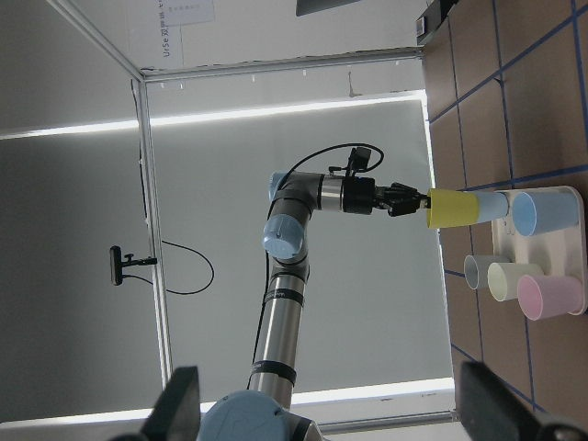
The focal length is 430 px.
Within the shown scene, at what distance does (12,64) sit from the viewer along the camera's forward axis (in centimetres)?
251.7

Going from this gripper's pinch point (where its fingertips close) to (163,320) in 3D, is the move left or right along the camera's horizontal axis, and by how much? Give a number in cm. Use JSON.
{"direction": "left", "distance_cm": 44.1}

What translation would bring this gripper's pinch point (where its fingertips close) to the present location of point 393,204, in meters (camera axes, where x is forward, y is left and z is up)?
(0.657, -0.175, 0.089)

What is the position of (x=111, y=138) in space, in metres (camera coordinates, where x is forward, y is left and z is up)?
(2.516, 1.085, 0.485)

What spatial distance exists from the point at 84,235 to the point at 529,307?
243.3cm

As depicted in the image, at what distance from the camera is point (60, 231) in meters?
2.53

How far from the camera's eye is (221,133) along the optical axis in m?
2.55

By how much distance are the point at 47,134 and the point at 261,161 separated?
4.186 feet

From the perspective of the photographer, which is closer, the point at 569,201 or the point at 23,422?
the point at 569,201

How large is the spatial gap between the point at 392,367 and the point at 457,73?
1866 mm

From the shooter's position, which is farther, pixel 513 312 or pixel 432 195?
pixel 513 312

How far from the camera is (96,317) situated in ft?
8.29

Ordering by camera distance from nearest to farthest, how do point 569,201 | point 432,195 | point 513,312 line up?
point 569,201
point 432,195
point 513,312

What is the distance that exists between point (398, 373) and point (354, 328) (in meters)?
0.37

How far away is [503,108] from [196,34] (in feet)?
7.15

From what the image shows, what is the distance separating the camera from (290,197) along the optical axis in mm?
796

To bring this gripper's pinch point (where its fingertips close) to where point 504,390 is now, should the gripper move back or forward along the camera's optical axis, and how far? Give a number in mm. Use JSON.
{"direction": "back", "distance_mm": 38}

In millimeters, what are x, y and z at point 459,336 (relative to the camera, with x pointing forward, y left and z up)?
(1300, -499, -354)

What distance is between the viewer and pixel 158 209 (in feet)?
4.61

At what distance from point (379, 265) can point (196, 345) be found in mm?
1201

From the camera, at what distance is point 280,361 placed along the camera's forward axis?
0.66m

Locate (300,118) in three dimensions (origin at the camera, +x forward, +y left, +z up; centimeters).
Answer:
(253.1, -3.0, 60.7)

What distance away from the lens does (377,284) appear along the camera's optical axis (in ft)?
8.22

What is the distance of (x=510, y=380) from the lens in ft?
3.29

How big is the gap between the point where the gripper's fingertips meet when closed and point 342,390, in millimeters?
2545

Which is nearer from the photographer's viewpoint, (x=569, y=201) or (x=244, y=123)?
(x=569, y=201)

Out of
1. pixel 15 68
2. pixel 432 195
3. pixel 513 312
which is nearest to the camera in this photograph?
pixel 432 195
